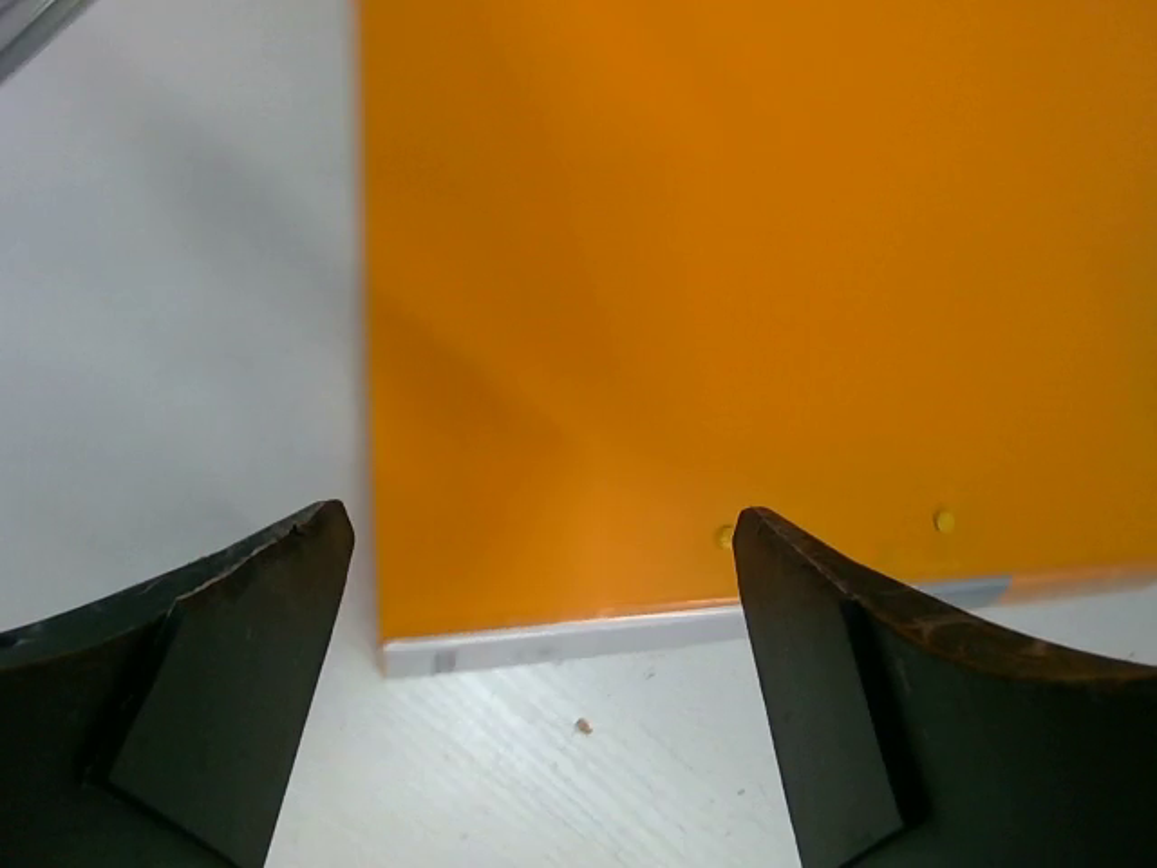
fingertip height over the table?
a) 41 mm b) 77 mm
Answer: b)
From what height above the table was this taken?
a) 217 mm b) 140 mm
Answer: a)
